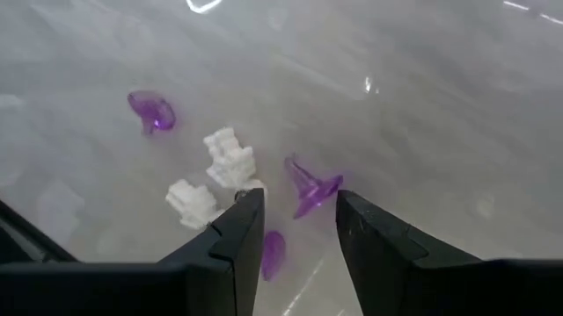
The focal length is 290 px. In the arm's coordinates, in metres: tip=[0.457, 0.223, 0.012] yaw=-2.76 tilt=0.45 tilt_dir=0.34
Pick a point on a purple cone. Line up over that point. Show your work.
Purple cone: pixel (315, 189)
Spot straight below the gripper: (311, 199)
Gap right in the picture ≈ 0.002 m
Gap up in the picture ≈ 0.005 m
Picture right, in the arm's axes = (cos(yaw), sin(yaw)) = (cos(-2.76), sin(-2.76)) = (-0.928, -0.372)
Picture up, in the arm's axes = (-sin(yaw), cos(yaw)) = (0.372, -0.928)
Move = gap right · picture right + gap up · picture up = 0.002 · (-0.928, -0.372) + 0.005 · (0.372, -0.928) = (0.000, -0.005) m
Target = tip + move = (0.457, 0.223) + (0.000, -0.005) = (0.457, 0.218) m
Length of the move = √(0.000² + (-0.005)²) = 0.005 m
Lined up already (within 0.02 m)? 0.005 < 0.02, so yes
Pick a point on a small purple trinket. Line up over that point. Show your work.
Small purple trinket: pixel (149, 104)
Spot straight below the gripper: (311, 199)
Gap right in the picture ≈ -0.079 m
Gap up in the picture ≈ 0.033 m
Picture right, in the arm's axes = (cos(yaw), sin(yaw)) = (cos(-2.76), sin(-2.76)) = (-0.928, -0.372)
Picture up, in the arm's axes = (-sin(yaw), cos(yaw)) = (0.372, -0.928)
Move = gap right · picture right + gap up · picture up = -0.079 · (-0.928, -0.372) + 0.033 · (0.372, -0.928) = (0.086, -0.001) m
Target = tip + move = (0.457, 0.223) + (0.086, -0.001) = (0.543, 0.222) m
Length of the move = √(0.086² + (-0.001)²) = 0.086 m
Lined up already (within 0.02 m)? 0.086 ≥ 0.02, so no
